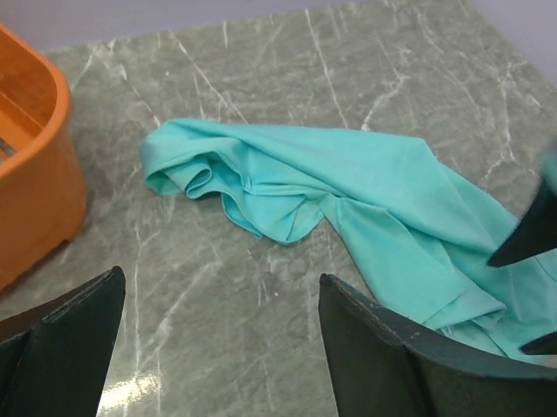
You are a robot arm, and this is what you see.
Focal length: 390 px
Would the basket at [3, 193] be left of centre in a horizontally flipped copy of this image? no
A crop window starts centred on the image; to bring it closer to the teal cloth at [420, 229], should it slide right or left? right
